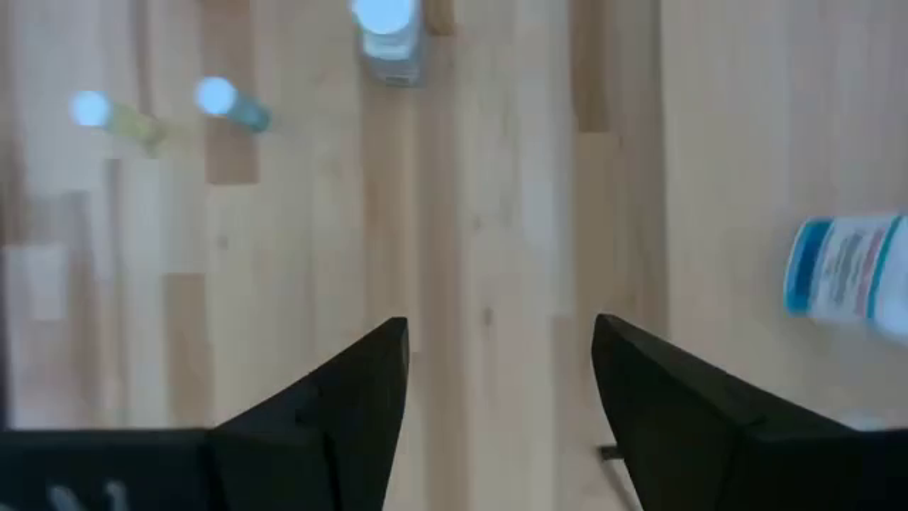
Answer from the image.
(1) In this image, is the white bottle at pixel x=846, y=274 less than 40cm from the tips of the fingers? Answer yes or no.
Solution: yes
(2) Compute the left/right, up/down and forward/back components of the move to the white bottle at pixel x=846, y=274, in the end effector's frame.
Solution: 15.7cm to the right / 2.0cm down / 8.7cm forward
